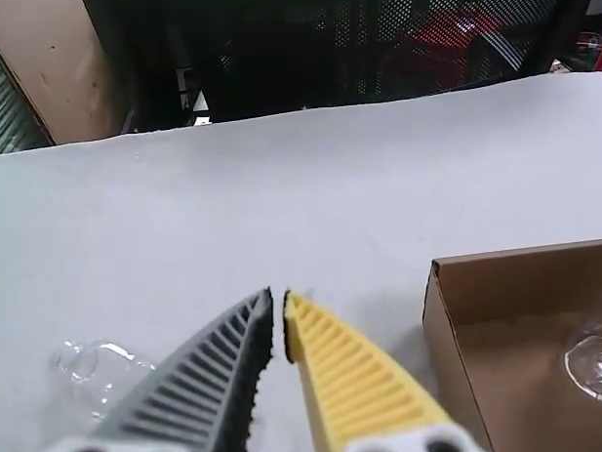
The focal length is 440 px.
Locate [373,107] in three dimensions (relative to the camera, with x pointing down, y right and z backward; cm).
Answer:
(-12.0, 7.3, -44.5)

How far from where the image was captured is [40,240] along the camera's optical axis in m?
0.344

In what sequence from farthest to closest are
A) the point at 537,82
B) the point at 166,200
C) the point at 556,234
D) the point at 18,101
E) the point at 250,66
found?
the point at 18,101 → the point at 250,66 → the point at 537,82 → the point at 166,200 → the point at 556,234

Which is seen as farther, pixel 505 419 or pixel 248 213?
pixel 248 213

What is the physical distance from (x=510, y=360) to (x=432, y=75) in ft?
1.454

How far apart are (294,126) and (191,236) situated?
168 mm

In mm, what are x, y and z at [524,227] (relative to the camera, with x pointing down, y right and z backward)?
(1, 153, -301)

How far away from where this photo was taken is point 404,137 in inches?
15.81

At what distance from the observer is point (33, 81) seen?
1161 mm

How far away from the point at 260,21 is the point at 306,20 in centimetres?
5.5

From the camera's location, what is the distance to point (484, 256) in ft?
0.698

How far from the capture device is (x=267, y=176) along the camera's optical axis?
0.378m

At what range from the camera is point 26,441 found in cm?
22.4

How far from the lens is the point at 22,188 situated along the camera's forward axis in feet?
1.310

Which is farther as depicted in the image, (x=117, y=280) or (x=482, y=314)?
(x=117, y=280)

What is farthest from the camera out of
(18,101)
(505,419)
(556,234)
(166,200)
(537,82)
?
(18,101)

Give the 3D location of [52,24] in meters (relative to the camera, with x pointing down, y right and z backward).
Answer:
(-0.577, -0.714, -1.265)

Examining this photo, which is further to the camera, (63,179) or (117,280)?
(63,179)

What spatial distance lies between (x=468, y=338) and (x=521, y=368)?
0.094 feet

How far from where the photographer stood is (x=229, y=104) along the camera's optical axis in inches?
23.97

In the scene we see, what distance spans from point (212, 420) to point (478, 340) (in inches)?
7.63

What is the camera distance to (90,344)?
26.6cm

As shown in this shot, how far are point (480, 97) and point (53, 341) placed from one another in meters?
0.422
